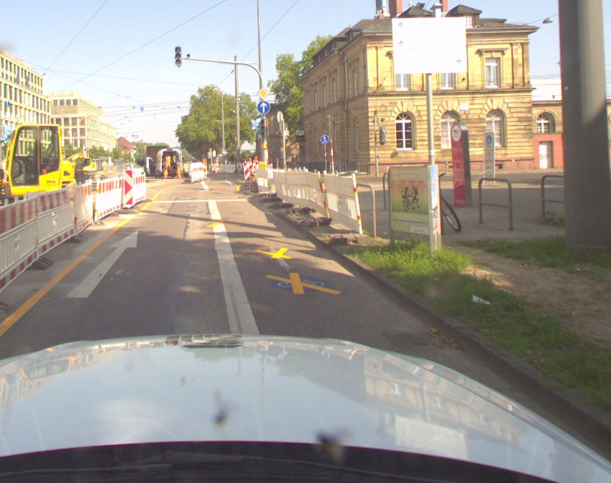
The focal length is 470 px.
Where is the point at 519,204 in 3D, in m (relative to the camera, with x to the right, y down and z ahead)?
(4.92, -0.98, 12.71)

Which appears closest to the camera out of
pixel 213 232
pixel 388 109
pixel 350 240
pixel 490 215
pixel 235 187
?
pixel 350 240

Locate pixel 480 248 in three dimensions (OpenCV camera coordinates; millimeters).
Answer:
(2346, 33, 7439)

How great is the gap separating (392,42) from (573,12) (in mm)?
2147

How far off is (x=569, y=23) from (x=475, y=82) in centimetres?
3266

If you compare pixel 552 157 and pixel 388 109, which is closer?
pixel 388 109

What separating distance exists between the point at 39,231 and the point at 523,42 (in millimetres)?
39114

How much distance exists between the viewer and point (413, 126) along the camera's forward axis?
3625 cm

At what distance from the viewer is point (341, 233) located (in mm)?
8263

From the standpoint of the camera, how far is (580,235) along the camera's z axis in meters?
6.79

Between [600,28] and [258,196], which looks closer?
[600,28]

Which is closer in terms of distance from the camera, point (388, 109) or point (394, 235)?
point (394, 235)

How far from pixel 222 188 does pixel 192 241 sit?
15059mm

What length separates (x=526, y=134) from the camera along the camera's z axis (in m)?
37.9

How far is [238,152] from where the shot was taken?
174ft

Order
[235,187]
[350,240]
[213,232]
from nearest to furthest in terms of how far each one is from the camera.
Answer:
[350,240] → [213,232] → [235,187]

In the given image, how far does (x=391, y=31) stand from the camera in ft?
20.9

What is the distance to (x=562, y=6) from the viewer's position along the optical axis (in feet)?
21.2

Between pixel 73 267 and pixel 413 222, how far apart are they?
468 centimetres

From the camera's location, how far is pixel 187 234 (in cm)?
909

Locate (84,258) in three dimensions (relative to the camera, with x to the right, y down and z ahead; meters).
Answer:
(-3.39, 0.32, 6.75)

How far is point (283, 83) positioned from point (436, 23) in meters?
74.5

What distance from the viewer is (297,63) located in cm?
7496
